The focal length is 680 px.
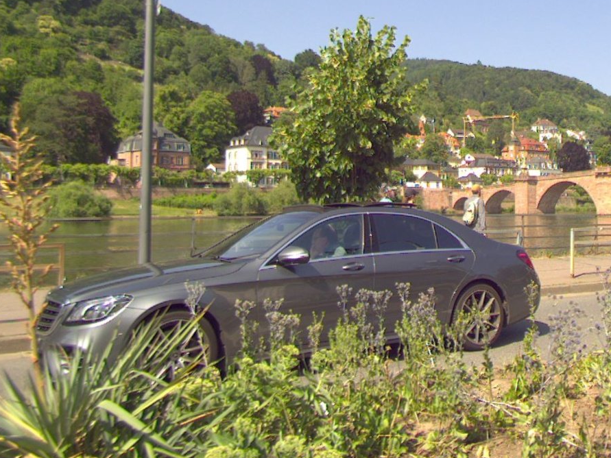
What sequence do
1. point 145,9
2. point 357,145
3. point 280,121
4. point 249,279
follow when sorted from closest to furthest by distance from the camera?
point 249,279
point 145,9
point 357,145
point 280,121

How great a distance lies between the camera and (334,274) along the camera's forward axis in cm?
633

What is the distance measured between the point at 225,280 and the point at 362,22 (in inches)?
333

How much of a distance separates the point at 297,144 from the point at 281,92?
132 centimetres

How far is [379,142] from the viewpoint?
40.7ft

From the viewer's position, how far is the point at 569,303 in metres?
9.89

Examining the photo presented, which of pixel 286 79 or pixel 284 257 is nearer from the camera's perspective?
pixel 284 257

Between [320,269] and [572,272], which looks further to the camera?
[572,272]

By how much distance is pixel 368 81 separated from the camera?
12.7m

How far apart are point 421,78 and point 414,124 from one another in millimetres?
852

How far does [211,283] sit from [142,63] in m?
4.48

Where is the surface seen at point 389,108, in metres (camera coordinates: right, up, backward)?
(1.61, 2.23, -12.82)

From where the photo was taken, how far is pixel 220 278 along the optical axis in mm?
5887

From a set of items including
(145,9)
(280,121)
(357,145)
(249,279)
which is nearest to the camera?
(249,279)

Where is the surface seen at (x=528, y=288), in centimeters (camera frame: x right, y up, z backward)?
(152, -40, -450)

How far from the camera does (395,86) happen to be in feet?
42.6

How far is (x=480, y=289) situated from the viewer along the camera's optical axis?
706cm

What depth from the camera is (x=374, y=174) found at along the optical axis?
1312 cm

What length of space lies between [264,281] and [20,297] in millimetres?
5894

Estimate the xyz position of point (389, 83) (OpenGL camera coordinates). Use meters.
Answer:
(1.56, 2.58, -12.31)

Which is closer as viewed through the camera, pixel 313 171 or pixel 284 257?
pixel 284 257

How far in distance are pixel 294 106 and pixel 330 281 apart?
7.71m

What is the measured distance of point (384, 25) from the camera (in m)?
12.9
